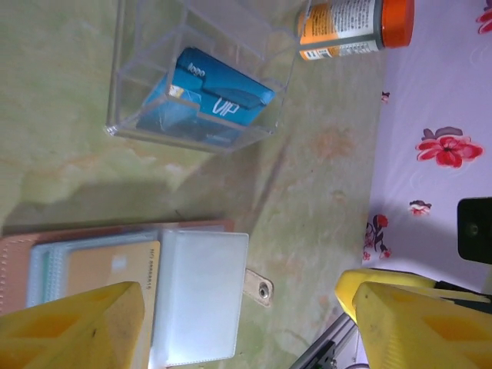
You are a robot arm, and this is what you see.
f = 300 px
How much more forward travel do the fingers need to be level with the yellow card seen at (107, 266) in inches? A rough figure will do. Leave out the unit.
Answer: 2
According to the camera on the gripper, do we move up or down to point at the blue cards seen at (207, 95)?
Answer: up
Measure how far the holder seen at (14, 269) is from the gripper's fingertips. (Unit: inches) A rough figure will do. Leave out the unit.
Answer: 4
